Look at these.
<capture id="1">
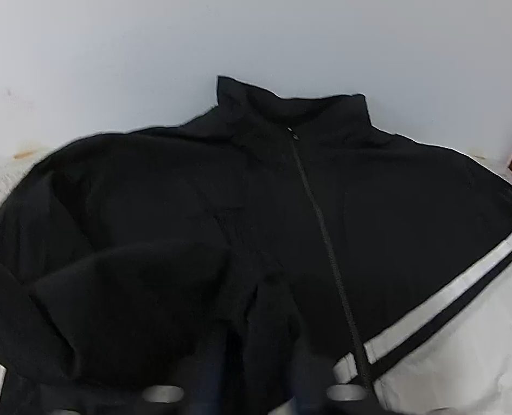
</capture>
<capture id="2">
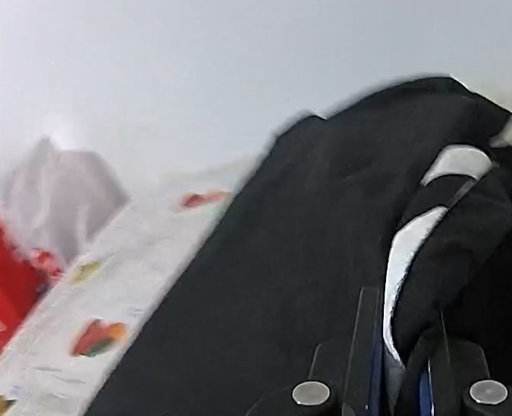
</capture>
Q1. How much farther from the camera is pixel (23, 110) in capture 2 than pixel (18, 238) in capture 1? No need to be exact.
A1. 60cm

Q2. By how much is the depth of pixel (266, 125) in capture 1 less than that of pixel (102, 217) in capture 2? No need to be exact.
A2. 44cm

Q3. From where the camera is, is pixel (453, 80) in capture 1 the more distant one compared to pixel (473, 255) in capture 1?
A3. yes

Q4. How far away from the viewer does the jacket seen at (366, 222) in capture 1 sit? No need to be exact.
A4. 33cm

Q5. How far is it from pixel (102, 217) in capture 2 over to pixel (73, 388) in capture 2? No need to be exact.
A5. 46cm

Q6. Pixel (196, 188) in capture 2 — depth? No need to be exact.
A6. 65cm

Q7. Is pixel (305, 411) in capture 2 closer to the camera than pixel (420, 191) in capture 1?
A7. yes

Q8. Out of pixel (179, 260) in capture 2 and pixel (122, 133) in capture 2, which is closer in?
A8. pixel (179, 260) in capture 2

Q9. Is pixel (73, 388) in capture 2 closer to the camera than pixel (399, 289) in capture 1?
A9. no

